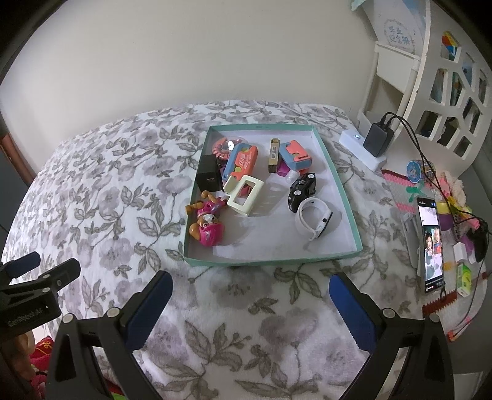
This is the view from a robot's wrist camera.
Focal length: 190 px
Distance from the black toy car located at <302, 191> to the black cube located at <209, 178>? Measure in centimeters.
Roughly 13.8 centimetres
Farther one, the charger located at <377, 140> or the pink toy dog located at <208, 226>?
The charger
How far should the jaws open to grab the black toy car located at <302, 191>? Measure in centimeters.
Roughly 3.2 centimetres
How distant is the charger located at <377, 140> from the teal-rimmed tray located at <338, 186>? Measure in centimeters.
Roughly 15.0 centimetres
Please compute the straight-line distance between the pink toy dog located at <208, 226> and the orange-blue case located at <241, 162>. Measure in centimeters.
Roughly 11.7 centimetres
